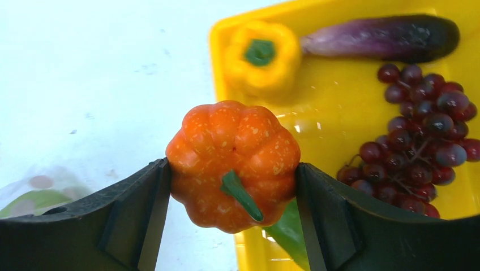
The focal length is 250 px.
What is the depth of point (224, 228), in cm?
13.6
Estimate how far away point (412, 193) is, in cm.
21.2
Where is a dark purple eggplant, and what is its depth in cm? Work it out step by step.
Position in the image: (407, 39)
Edges: (379, 17), (382, 60)
Apparent span = sqrt((382 - 379)^2 + (60 - 17)^2) = 43 px
Actual span ≈ 4.0 cm
Depth = focal length * actual span / apparent span = 250 * 4.0 / 43 = 23.3 cm
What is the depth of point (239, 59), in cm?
22.4
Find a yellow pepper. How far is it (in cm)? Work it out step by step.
Position in the image: (264, 49)
Edges: (250, 93), (274, 23)
Apparent span = sqrt((274 - 250)^2 + (93 - 23)^2) = 74 px
Actual span ≈ 6.6 cm
Depth = focal length * actual span / apparent span = 250 * 6.6 / 74 = 22.3 cm
